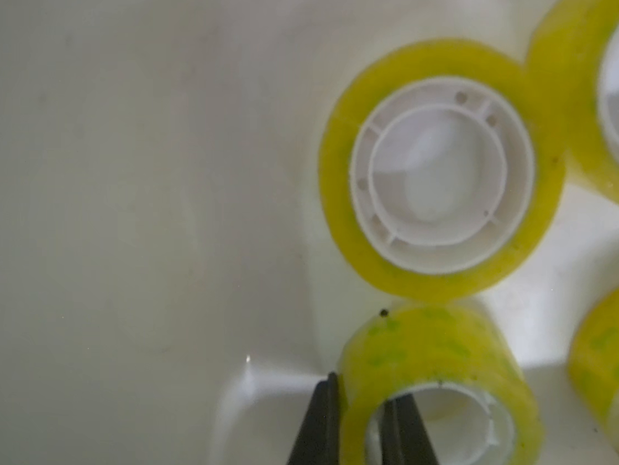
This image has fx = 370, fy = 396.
Prompt: Which is more close to camera, point (x=189, y=318) or the held roll at pixel (x=438, y=344)?
Response: the held roll at pixel (x=438, y=344)

Prompt: Which is more close to camera, point (x=332, y=211) or point (x=363, y=317)?
Response: point (x=332, y=211)

Prompt: Which is more close to camera, point (x=498, y=451) or point (x=561, y=114)?
Response: point (x=561, y=114)

Prompt: From the camera, how far is point (x=565, y=268)? Round it.
Response: 9 centimeters

Prompt: Range to point (x=257, y=239)? Round it.
Response: 10 centimeters

Prompt: how far is the held roll at pixel (x=438, y=344) from point (x=561, y=114) in real life
Round it.
Response: 5 centimeters

Prompt: Point (x=189, y=318) and point (x=363, y=317): distance? Round it.
Response: 5 centimeters

